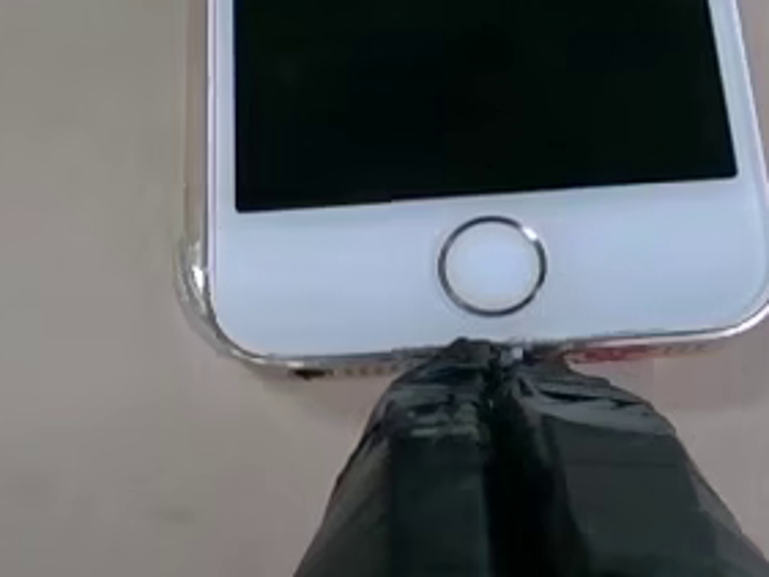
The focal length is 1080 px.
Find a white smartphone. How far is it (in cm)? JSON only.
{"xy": [485, 124], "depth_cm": 11.8}
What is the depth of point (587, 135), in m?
0.12
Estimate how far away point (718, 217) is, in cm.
11.6
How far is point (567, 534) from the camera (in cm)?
6.5
